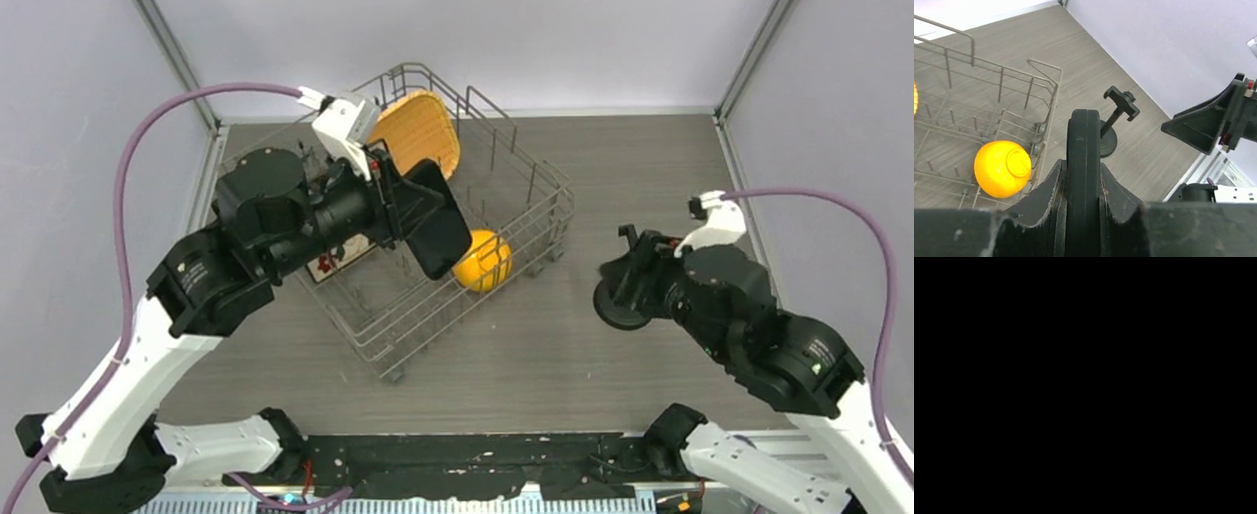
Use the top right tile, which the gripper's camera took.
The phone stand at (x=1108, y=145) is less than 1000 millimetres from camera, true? yes
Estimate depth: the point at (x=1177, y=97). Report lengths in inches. approximately 32.2 inches
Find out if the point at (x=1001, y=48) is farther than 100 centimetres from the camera no
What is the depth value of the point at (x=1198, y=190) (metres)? approximately 0.547 metres
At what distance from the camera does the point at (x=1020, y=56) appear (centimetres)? approximately 74.3 centimetres
